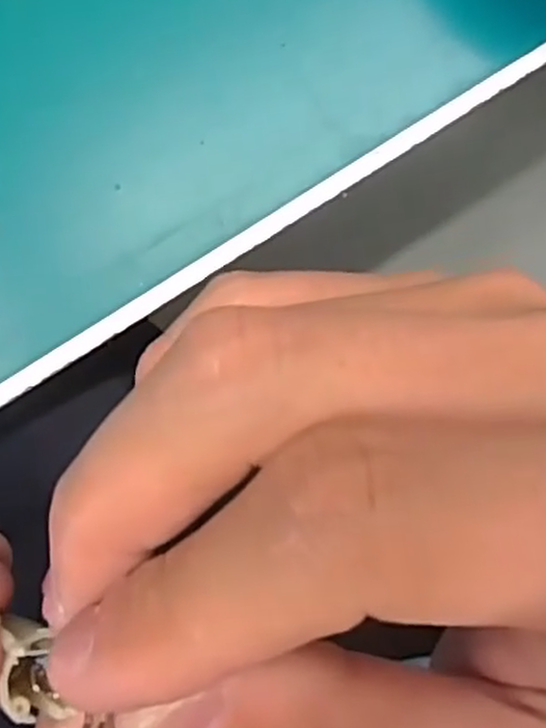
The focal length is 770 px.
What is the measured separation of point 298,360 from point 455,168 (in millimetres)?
1079

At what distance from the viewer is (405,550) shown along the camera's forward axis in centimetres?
8.2

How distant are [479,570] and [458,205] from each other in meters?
1.096

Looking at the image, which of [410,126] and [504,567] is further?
[410,126]

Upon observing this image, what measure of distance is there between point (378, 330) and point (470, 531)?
26mm

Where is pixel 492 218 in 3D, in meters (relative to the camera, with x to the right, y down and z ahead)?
(0.306, -0.211, 1.128)

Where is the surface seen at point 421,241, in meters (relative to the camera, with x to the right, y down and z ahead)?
(0.211, -0.182, 1.141)

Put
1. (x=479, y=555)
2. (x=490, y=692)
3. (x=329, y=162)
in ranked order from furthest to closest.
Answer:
(x=329, y=162)
(x=490, y=692)
(x=479, y=555)

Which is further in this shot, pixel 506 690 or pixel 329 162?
pixel 329 162

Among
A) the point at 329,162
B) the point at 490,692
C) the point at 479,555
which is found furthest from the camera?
the point at 329,162

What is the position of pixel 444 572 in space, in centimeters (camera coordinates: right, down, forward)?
(1.7, 2.1, 8.3)

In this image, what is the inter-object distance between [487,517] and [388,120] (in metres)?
0.198

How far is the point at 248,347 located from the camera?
92 millimetres

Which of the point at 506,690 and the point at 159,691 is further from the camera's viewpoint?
the point at 506,690

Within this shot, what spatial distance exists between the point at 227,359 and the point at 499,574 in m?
0.036

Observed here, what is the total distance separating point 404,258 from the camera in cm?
114.2

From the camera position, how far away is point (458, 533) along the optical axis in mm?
83

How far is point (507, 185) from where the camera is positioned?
1.106 metres

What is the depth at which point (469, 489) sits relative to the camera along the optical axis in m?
0.084

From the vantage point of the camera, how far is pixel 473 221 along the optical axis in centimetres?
113.0

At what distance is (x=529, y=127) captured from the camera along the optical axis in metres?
1.068

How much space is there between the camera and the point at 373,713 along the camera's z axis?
0.109 metres
